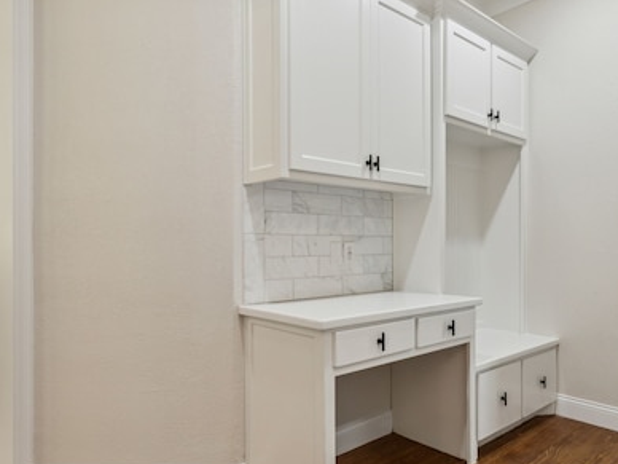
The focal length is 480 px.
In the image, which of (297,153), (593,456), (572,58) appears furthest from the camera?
(572,58)

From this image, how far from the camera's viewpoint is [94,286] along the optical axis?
2.26 meters

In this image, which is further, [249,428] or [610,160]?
[610,160]

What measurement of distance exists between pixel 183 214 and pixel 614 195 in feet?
8.31

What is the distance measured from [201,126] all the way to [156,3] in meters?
0.59

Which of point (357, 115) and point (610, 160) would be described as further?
point (610, 160)

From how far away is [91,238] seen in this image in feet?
7.43

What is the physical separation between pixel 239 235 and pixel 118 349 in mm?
747

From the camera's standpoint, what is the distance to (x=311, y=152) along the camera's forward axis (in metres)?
2.11

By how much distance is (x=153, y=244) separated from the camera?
2233 mm

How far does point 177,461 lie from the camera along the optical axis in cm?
223

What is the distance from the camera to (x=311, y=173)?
83.0 inches

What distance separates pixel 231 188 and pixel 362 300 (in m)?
0.85

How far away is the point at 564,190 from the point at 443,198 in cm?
105

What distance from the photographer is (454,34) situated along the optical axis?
2.71 metres

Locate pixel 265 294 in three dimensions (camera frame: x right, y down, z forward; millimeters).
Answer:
(-204, 304, 2356)

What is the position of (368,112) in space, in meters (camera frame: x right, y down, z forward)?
(0.30, -0.58, 2.31)

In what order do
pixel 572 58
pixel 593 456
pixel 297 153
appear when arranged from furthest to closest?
1. pixel 572 58
2. pixel 593 456
3. pixel 297 153

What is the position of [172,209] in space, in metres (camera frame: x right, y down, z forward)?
(-0.61, -0.10, 2.23)

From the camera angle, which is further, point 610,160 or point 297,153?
point 610,160

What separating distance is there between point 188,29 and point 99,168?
75 cm

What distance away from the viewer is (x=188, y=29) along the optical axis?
7.37ft

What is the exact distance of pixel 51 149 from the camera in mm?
2294
